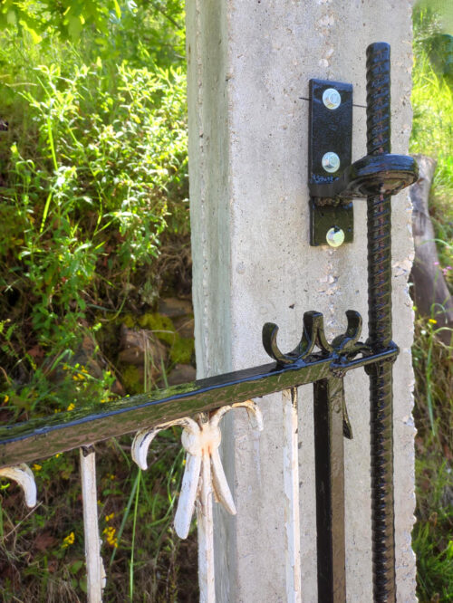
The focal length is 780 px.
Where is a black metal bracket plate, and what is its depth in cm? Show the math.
Position in the image: (322, 143)
Edges: (324, 244), (330, 81)
Span in the image = √((330 − 324)² + (244 − 81)²) = 163 px
Actual span ≈ 15.8 cm
Distance from the camera = focal length × actual span ÷ span in the image = 780 × 15.8 ÷ 163 = 75.6 cm
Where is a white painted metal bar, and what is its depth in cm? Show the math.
Position in the image: (291, 494)
Edges: (289, 389), (294, 601)
Span in the image = √((294 − 289)² + (601 − 389)²) = 212 px
Actual span ≈ 16.5 cm
Distance from the camera = focal length × actual span ÷ span in the image = 780 × 16.5 ÷ 212 = 60.7 cm
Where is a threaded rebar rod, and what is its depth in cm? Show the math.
Position in the image: (380, 328)
Edges: (376, 43), (385, 599)
Span in the image = √((385 − 376)² + (599 − 43)²) = 556 px
Actual span ≈ 46.5 cm
Distance from the camera = focal length × actual span ÷ span in the image = 780 × 46.5 ÷ 556 = 65.2 cm
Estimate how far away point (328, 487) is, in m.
0.611
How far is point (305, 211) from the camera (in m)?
0.757
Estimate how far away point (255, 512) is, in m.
0.760
